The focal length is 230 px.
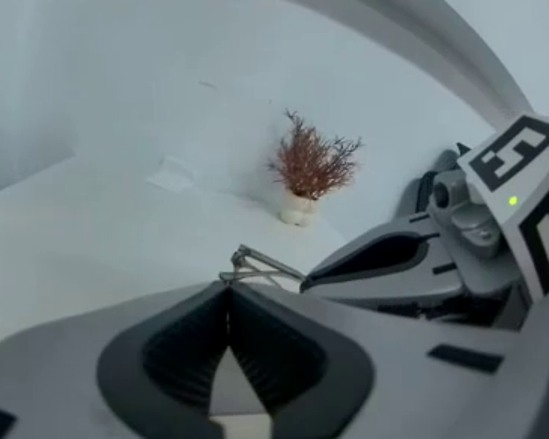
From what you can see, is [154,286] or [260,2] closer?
[154,286]

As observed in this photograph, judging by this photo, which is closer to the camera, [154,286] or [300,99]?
[154,286]

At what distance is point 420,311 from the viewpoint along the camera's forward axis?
11.3 centimetres

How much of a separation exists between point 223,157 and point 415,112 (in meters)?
0.669

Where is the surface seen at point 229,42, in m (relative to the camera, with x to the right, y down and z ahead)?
(-0.098, -0.433, 0.442)

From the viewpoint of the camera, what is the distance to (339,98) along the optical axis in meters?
0.589

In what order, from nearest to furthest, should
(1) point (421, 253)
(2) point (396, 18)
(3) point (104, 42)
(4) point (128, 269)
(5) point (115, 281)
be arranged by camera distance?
(1) point (421, 253) → (5) point (115, 281) → (4) point (128, 269) → (3) point (104, 42) → (2) point (396, 18)

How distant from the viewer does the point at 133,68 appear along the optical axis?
0.407m

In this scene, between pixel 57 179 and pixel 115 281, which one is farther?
pixel 57 179

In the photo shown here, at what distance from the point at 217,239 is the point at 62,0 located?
74.2 centimetres

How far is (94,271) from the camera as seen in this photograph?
24.5 cm

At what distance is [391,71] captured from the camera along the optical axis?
1.936ft

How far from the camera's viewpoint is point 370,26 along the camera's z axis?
505mm

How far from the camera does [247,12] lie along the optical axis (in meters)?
0.414

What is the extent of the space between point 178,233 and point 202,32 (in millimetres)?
483

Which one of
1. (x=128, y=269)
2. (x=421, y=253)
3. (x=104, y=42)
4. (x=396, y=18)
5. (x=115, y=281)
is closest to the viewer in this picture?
(x=421, y=253)

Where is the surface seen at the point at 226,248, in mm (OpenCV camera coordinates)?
(-87, 55, 415)

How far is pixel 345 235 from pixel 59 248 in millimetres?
816

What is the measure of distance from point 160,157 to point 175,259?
1.111 ft

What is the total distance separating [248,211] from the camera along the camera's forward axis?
1.913 feet

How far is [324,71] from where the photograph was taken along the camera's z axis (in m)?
0.540

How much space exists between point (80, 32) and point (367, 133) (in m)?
0.878

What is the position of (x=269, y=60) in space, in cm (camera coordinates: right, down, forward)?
(0.1, -40.2, 49.1)
